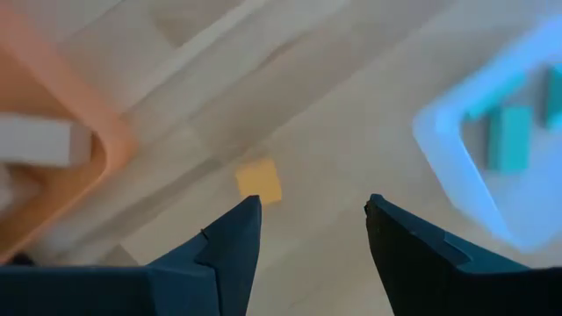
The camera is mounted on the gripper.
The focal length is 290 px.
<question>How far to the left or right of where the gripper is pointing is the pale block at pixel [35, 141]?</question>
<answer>left: 172 mm</answer>
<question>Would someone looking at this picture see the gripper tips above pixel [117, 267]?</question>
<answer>yes</answer>
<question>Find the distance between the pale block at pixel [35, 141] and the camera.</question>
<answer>183 mm</answer>
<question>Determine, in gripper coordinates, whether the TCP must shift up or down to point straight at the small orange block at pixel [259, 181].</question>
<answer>down</answer>
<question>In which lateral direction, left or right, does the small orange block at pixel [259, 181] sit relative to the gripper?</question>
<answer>left</answer>
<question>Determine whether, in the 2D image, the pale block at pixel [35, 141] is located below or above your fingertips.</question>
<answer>above</answer>
